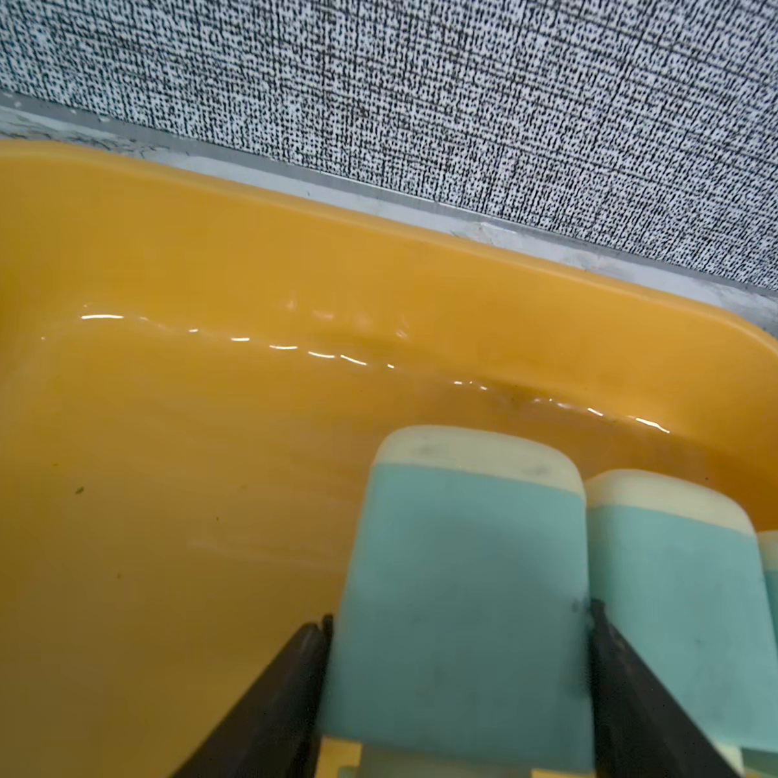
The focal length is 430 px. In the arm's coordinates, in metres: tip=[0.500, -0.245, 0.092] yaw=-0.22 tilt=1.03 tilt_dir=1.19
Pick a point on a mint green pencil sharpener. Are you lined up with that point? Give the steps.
Mint green pencil sharpener: pixel (459, 579)
Going straight down, the gripper lands at: (450, 642)
Offset right in the image ≈ -0.002 m
Offset up in the image ≈ 0.009 m
Image right, in the arm's axes = (cos(yaw), sin(yaw)) = (cos(-0.22), sin(-0.22)) = (0.976, -0.218)
Image up, in the arm's axes = (-sin(yaw), cos(yaw)) = (0.218, 0.976)
Move = offset right · image right + offset up · image up = -0.002 · (0.976, -0.218) + 0.009 · (0.218, 0.976) = (0.000, 0.009) m
New position = tip + move = (0.500, -0.245) + (0.000, 0.009) = (0.500, -0.236) m
Distance to move = √(0.000² + 0.009²) = 0.009 m
Lined up (within 0.02 m)? 0.009 < 0.02, so yes
